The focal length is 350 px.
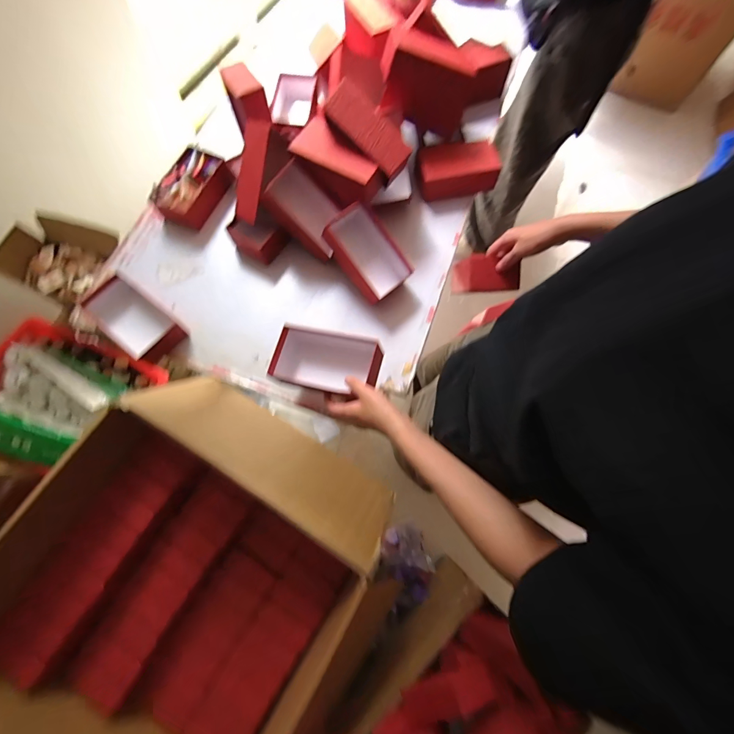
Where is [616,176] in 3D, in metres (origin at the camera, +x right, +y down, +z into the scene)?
(1.525, -1.164, 2.154)

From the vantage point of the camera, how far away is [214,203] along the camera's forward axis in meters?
0.74

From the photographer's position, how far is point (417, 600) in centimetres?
102.7

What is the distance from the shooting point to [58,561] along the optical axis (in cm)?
83.9

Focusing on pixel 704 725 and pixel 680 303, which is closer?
pixel 704 725

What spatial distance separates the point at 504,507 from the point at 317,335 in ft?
1.17

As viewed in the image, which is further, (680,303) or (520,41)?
(520,41)

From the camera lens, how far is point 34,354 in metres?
0.94

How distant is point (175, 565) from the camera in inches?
36.10

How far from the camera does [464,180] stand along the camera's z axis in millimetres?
715

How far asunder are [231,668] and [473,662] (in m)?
0.68

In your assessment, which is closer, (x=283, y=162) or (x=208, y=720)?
(x=283, y=162)

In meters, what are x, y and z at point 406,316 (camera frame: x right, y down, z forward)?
(0.072, -0.093, 0.656)

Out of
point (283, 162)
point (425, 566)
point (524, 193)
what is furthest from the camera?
point (524, 193)

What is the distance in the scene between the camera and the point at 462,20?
3.280 feet

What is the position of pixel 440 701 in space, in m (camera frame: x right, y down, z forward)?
(0.141, 0.639, 0.676)

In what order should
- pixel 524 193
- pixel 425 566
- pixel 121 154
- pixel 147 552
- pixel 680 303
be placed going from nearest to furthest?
1. pixel 680 303
2. pixel 147 552
3. pixel 425 566
4. pixel 524 193
5. pixel 121 154

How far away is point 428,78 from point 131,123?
5.193ft

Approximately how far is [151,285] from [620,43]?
3.833 feet

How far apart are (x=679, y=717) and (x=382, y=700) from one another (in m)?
0.84

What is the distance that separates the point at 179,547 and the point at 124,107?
1853 millimetres

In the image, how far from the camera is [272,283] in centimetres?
69.1

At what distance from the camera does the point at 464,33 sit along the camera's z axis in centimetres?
102.0
